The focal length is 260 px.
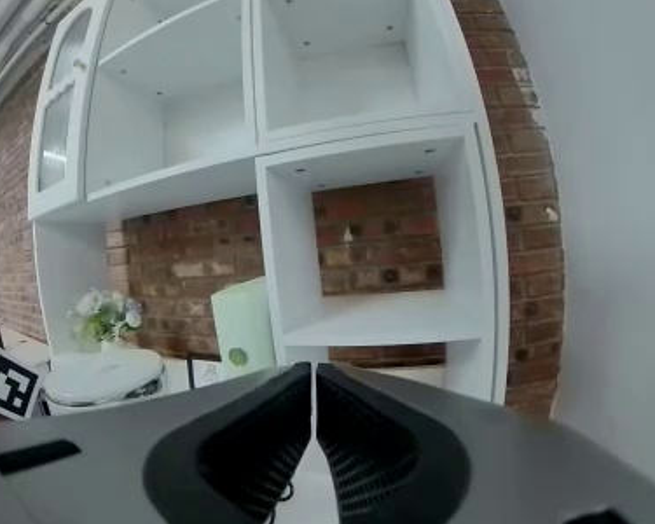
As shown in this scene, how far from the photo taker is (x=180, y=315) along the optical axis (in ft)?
2.49

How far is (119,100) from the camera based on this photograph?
18.21 inches

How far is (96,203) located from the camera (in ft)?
1.44

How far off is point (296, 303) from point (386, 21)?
1.943ft

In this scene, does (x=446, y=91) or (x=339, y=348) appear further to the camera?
(x=339, y=348)

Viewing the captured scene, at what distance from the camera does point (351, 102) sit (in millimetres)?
528

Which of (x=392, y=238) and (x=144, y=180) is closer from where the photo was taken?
(x=144, y=180)

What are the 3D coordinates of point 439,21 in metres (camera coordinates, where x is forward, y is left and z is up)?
(0.263, -0.158, 0.323)

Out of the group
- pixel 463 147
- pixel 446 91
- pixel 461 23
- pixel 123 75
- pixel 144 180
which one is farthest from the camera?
pixel 461 23

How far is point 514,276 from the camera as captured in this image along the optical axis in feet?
1.90

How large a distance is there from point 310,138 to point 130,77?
56.1 cm

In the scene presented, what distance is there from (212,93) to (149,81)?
0.17 m

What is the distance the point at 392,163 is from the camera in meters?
0.38

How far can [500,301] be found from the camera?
29.9cm

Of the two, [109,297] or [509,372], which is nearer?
[109,297]

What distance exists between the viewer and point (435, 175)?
0.47 m

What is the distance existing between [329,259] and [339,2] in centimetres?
55.3

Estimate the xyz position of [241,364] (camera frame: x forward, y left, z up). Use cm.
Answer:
(34.6, 11.7, -14.3)

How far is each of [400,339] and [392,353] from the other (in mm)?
326

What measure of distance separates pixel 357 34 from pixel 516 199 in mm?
537

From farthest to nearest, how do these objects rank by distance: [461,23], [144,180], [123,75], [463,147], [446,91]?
[461,23] → [123,75] → [144,180] → [446,91] → [463,147]

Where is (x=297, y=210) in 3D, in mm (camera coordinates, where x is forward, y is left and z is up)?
(457, 52, 91)

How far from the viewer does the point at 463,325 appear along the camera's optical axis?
1.048 feet
